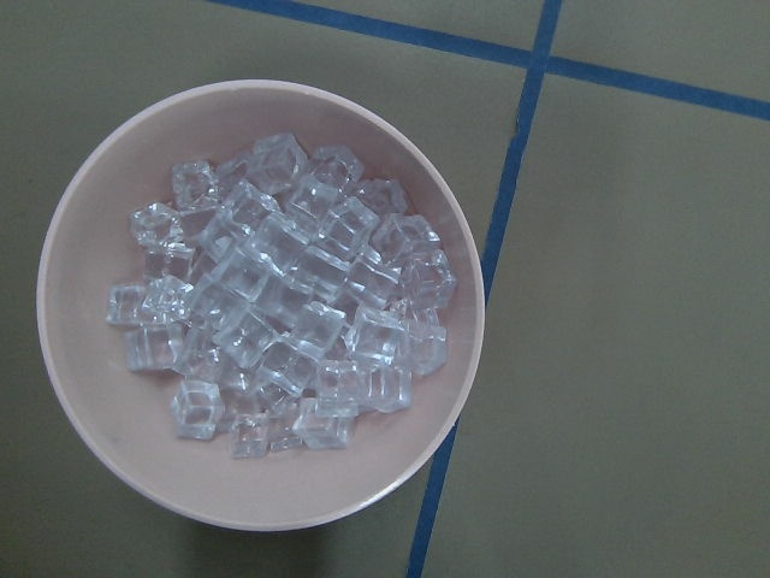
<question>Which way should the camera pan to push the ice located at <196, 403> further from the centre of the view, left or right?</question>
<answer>right</answer>
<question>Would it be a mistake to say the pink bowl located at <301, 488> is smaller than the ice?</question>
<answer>yes</answer>
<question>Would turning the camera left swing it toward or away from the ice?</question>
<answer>toward</answer>
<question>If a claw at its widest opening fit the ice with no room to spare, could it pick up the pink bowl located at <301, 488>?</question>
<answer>no</answer>
